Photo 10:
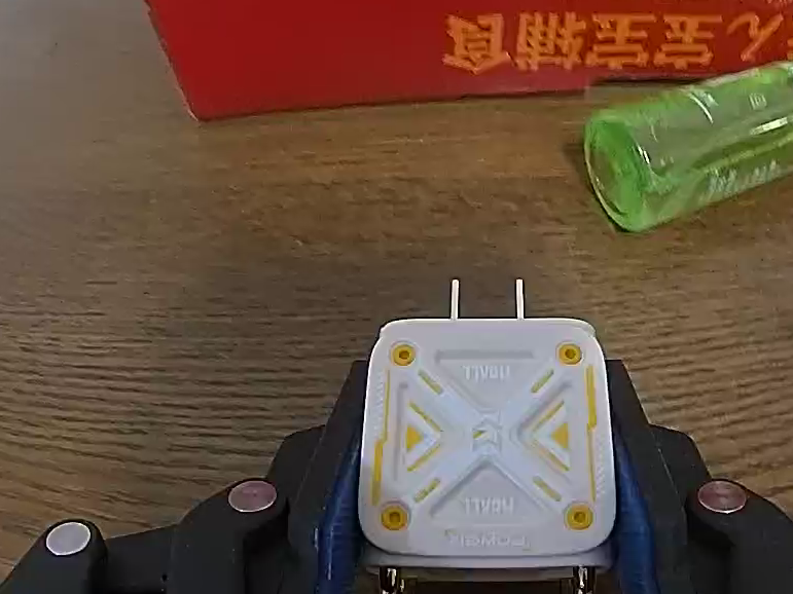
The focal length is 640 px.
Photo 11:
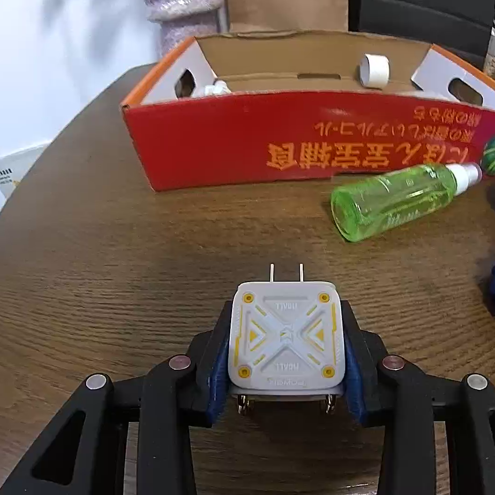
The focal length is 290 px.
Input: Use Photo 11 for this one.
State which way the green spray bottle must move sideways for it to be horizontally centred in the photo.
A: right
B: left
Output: B
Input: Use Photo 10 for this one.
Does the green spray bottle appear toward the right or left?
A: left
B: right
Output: B
